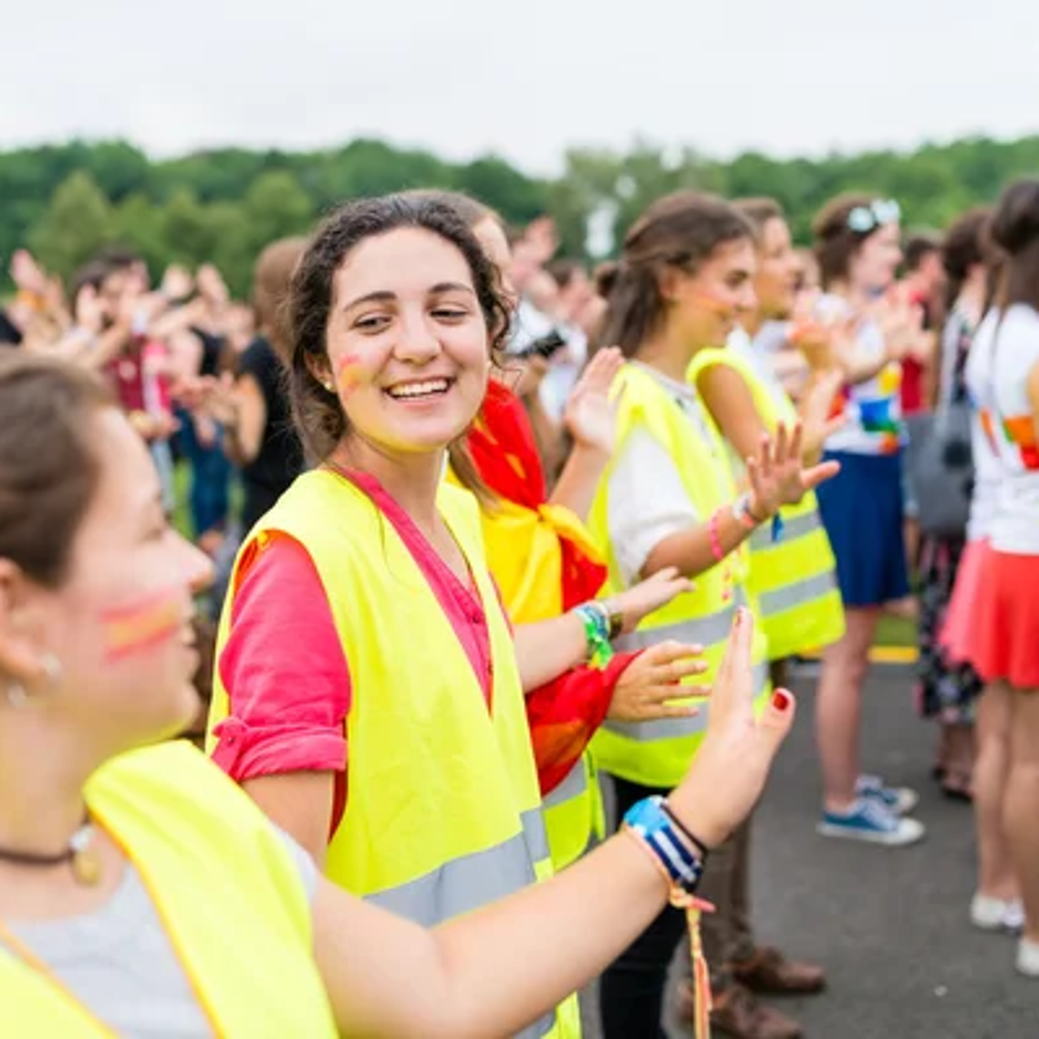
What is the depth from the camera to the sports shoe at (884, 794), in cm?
526.6
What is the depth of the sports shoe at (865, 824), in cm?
497.7
